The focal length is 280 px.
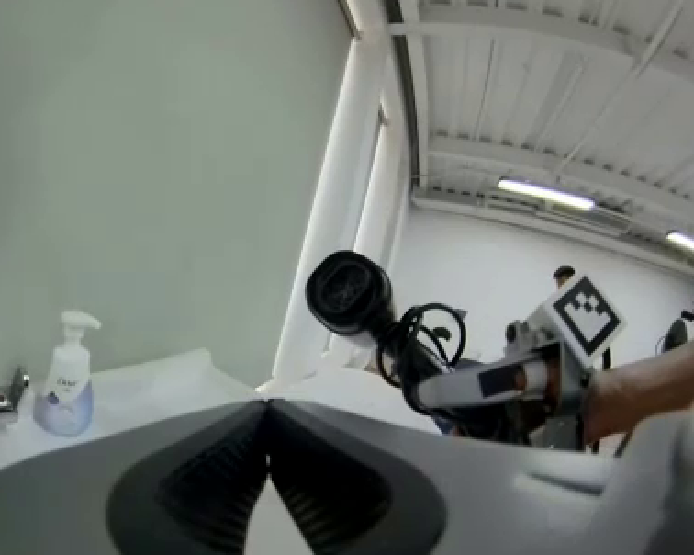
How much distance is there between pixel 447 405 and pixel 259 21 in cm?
110.1

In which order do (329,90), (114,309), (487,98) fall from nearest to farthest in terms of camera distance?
(114,309) → (329,90) → (487,98)

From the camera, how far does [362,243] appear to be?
8.125 feet

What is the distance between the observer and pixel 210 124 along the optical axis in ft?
2.02

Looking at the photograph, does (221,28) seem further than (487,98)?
No

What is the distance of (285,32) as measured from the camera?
0.83 m

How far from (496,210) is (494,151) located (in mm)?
1366

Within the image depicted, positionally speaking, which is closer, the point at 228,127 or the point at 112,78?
the point at 112,78

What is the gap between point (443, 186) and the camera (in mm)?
4491

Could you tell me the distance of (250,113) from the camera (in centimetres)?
76.5

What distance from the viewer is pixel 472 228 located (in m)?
4.48

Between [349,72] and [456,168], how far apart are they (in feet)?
9.14

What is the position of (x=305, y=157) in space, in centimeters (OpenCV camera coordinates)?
(-16.7, -55.2, 120.6)

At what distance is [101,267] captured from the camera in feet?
1.34

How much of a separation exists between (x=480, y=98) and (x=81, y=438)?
3.23m

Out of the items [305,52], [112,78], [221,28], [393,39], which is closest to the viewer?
[112,78]

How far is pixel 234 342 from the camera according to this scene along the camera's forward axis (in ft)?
3.19

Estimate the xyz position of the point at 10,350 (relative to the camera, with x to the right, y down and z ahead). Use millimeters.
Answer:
(-552, 138, 237)

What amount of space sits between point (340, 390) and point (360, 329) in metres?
1.28

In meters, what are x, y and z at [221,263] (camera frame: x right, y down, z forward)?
(-0.386, -0.043, 0.798)

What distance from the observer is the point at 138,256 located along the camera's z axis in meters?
0.50

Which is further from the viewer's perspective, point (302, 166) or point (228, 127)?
point (302, 166)

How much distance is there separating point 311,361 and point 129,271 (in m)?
1.09
